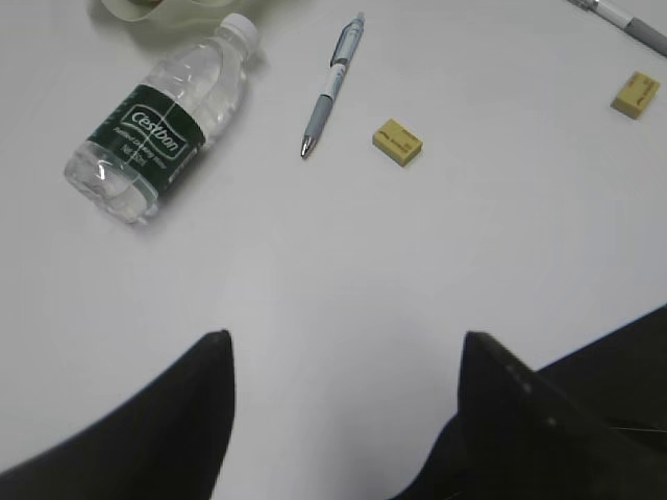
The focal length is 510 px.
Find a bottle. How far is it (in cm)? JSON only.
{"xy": [172, 117], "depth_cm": 34.3}
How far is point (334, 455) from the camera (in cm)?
30.3
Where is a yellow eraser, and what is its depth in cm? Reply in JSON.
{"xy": [394, 141], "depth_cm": 37.8}
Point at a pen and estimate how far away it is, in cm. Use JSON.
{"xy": [352, 31], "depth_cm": 42.4}
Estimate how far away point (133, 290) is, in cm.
34.8
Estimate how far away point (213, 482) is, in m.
0.106
